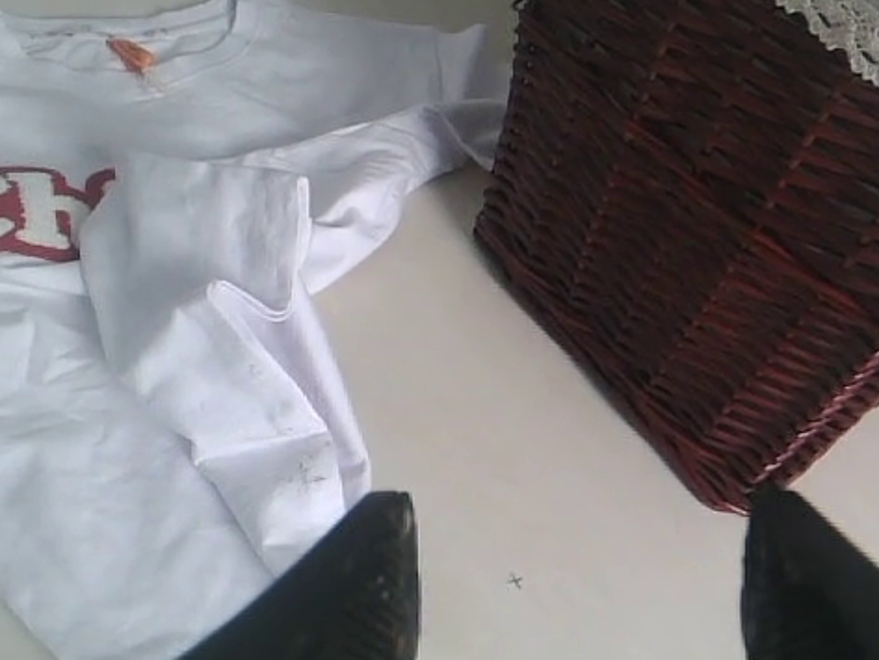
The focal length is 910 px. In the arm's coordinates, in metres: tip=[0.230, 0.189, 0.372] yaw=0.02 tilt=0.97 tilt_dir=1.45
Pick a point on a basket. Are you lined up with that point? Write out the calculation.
Basket: at (766, 209)
Spot straight below the gripper: below the image
Gap right in the image ≈ 0.132 m
Gap up in the image ≈ 0.239 m
Image right, in the arm's axes = (cos(yaw), sin(yaw)) = (cos(0.02), sin(0.02)) = (1.000, 0.020)
Image up, in the arm's axes = (-sin(yaw), cos(yaw)) = (-0.020, 1.000)
Move = gap right · image right + gap up · image up = 0.132 · (1.000, 0.020) + 0.239 · (-0.020, 1.000) = (0.127, 0.242) m
Goal = tip + move = (0.230, 0.189) + (0.127, 0.242) = (0.357, 0.431) m
Distance to move = √(0.127² + 0.242²) = 0.273 m
Lined up (within 0.02 m)? 0.273 ≥ 0.02, so no
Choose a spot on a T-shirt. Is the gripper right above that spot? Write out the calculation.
T-shirt: at (155, 320)
Spot straight below the gripper: below the image
Gap right in the image ≈ -0.155 m
Gap up in the image ≈ 0.230 m
Image right, in the arm's axes = (cos(yaw), sin(yaw)) = (cos(0.02), sin(0.02)) = (1.000, 0.020)
Image up, in the arm's axes = (-sin(yaw), cos(yaw)) = (-0.020, 1.000)
Move = gap right · image right + gap up · image up = -0.155 · (1.000, 0.020) + 0.230 · (-0.020, 1.000) = (-0.160, 0.227) m
Goal = tip + move = (0.230, 0.189) + (-0.160, 0.227) = (0.070, 0.416) m
Distance to move = √((-0.160)² + 0.227²) = 0.278 m
Lined up (within 0.02 m)? 0.278 ≥ 0.02, so no
